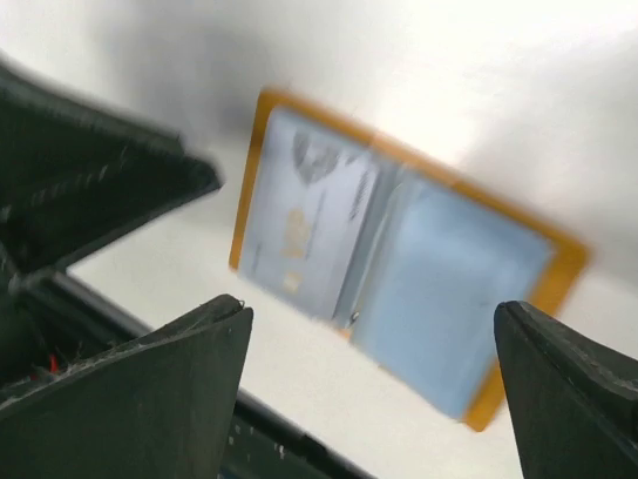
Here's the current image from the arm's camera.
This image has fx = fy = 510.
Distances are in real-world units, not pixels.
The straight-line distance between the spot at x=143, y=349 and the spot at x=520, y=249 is 14 cm.
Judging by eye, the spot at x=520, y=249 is 18 cm from the camera.
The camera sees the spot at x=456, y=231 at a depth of 20 cm.
